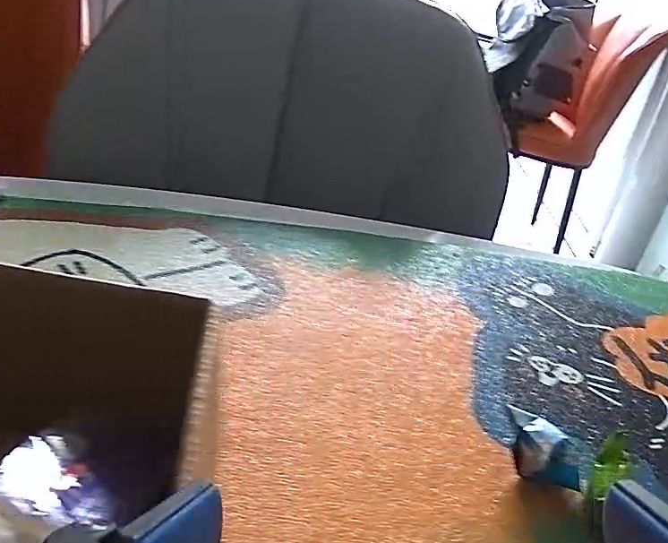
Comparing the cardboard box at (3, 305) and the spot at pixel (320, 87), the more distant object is the spot at pixel (320, 87).
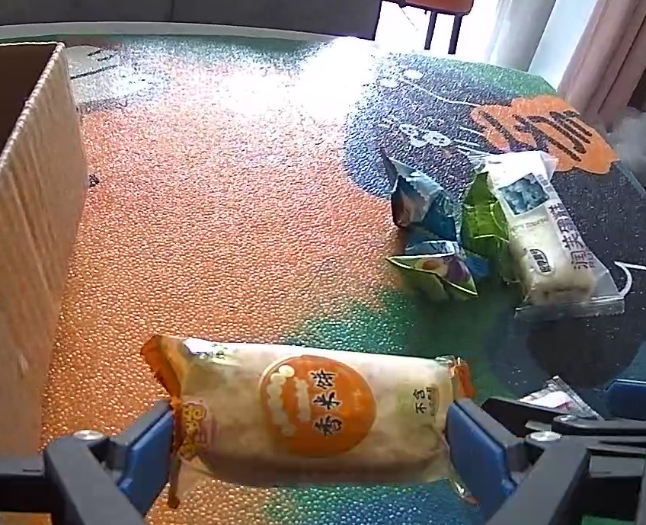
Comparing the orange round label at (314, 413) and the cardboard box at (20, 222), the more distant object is the cardboard box.
